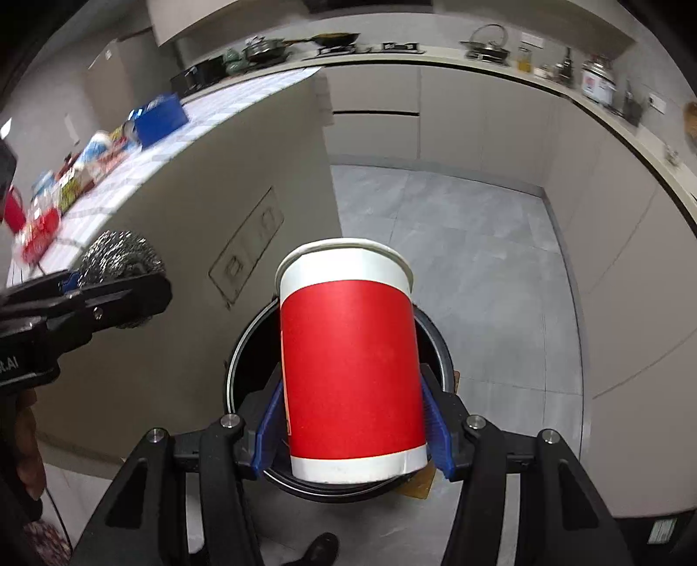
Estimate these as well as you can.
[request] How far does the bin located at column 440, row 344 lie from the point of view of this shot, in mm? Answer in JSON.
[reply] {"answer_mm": 263}
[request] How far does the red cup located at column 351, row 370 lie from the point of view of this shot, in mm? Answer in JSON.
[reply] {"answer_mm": 80}
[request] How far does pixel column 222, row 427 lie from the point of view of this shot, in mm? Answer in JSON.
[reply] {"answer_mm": 70}
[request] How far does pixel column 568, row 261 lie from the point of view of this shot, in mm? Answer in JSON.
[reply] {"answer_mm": 1010}
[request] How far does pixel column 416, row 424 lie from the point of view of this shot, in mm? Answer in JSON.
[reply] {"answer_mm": 82}
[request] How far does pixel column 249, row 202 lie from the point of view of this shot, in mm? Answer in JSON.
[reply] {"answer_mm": 353}
